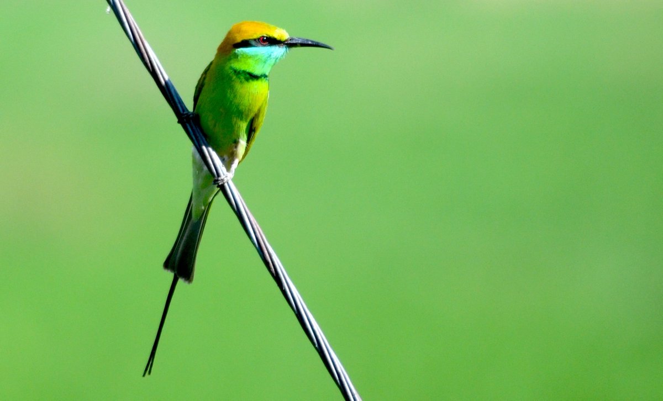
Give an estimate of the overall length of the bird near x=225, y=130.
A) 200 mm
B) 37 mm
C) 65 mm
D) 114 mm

A)

